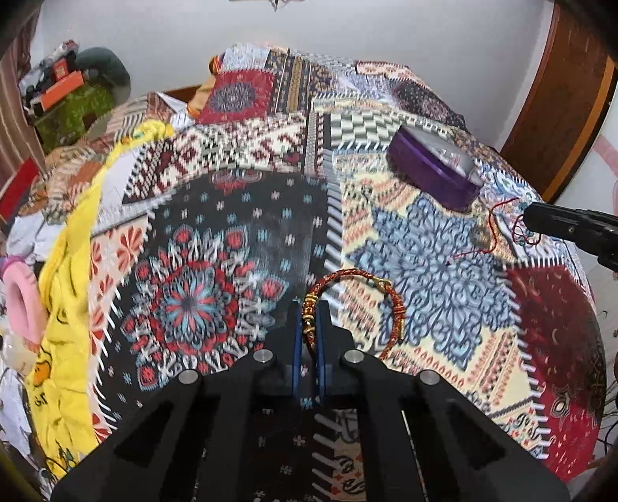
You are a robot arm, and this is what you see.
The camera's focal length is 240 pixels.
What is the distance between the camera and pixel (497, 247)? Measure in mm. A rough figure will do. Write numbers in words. One hundred sixty-nine millimetres
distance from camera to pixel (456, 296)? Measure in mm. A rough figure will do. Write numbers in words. One hundred forty millimetres
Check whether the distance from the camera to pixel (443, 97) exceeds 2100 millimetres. No
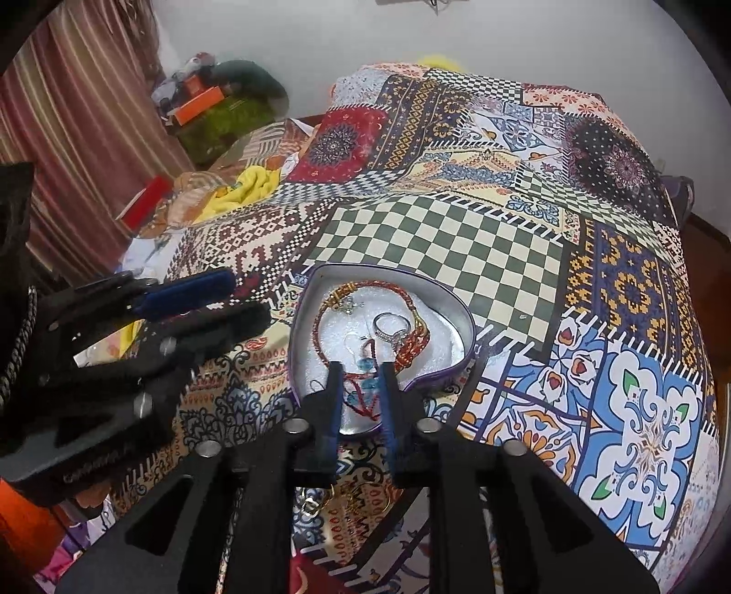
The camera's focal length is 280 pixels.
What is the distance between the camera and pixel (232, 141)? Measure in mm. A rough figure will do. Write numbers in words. One thousand fifty-four millimetres
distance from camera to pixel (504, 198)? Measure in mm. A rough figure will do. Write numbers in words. Two hundred nineteen millimetres
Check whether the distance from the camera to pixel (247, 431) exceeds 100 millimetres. Yes
